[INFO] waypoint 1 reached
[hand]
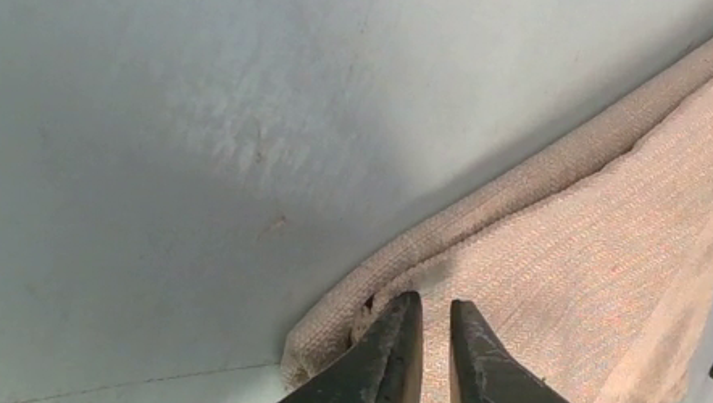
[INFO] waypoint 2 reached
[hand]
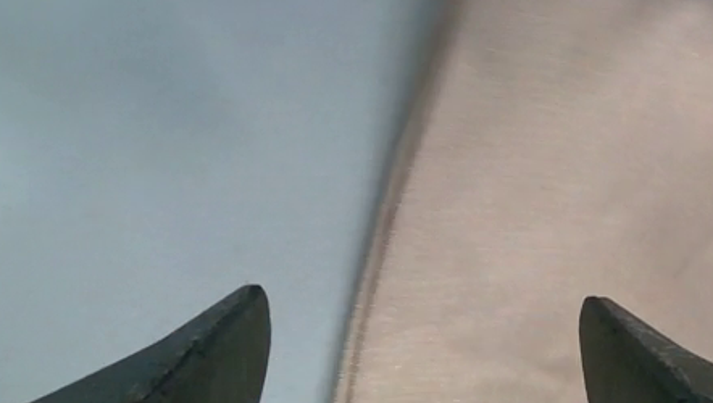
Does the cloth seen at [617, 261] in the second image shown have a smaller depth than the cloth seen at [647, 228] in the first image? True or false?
false
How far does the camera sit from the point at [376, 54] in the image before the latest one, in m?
about 0.117 metres
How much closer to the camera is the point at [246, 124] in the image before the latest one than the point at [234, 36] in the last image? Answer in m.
0.069 metres
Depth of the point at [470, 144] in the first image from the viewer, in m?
about 0.147 metres
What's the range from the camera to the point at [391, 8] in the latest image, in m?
about 0.187 metres
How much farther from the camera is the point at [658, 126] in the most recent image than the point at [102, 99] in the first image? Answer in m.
0.156 metres
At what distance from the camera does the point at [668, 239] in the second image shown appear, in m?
about 0.272 metres
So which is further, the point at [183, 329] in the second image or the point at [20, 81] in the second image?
the point at [20, 81] in the second image
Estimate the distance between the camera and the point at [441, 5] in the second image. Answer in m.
about 0.192 metres
